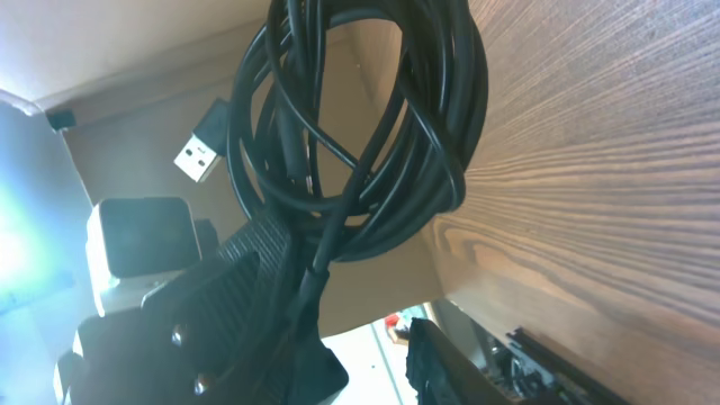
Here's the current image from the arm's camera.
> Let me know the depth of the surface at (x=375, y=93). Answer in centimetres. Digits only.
82.8
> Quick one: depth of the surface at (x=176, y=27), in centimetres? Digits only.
80.1
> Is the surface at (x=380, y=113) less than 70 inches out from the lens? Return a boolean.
true
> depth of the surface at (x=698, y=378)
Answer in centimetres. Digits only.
23.4
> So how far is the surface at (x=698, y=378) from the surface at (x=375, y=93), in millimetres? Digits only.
716
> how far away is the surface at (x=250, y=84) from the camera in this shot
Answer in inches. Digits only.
4.8
